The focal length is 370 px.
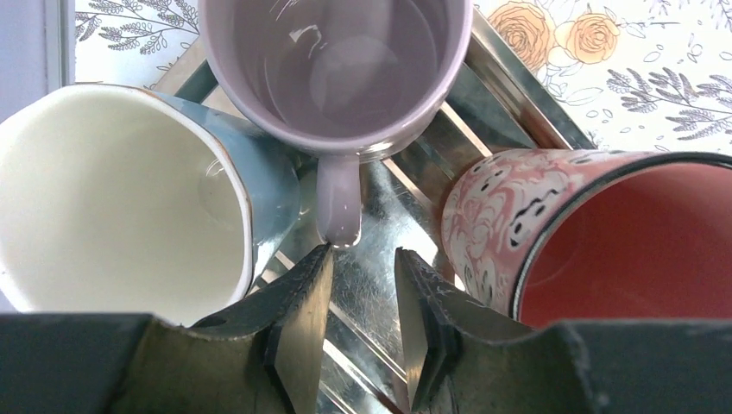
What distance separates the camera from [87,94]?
103 millimetres

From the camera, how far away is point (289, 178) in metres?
0.169

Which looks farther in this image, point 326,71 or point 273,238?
point 326,71

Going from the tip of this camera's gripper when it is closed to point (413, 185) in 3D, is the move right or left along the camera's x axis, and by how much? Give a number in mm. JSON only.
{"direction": "right", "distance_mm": 28}

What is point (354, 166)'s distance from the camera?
0.464 ft

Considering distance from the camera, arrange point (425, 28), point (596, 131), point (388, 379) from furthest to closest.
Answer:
point (388, 379), point (596, 131), point (425, 28)

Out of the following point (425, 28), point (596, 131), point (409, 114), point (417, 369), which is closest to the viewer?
point (417, 369)

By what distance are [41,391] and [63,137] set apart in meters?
0.112

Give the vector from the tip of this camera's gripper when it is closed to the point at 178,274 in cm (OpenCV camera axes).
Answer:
(-7.9, 0.9, 0.9)

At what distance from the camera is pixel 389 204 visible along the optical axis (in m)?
0.219

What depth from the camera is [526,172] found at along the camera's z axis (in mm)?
133

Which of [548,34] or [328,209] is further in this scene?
[548,34]

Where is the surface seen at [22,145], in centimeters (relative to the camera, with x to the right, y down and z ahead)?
(-10.1, -1.9, 10.7)

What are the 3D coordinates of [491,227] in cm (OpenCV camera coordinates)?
(4.3, 0.6, 12.8)

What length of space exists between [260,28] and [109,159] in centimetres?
8.3

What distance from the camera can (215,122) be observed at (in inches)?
4.59

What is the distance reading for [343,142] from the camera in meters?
0.126

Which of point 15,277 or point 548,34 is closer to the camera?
point 15,277

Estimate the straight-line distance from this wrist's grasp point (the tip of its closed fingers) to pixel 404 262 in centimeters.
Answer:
2.7

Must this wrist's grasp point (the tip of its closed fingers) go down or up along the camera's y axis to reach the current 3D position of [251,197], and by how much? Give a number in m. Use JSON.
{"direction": "up", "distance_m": 0.022}

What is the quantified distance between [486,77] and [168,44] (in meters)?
0.178

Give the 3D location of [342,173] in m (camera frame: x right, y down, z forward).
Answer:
(-0.010, -0.014, 0.141)

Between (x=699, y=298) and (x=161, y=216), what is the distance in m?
0.220

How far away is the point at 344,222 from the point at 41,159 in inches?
3.89

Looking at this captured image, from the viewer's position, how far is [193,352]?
0.041 meters

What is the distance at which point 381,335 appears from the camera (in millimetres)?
233

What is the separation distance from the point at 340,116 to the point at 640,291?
0.543 feet
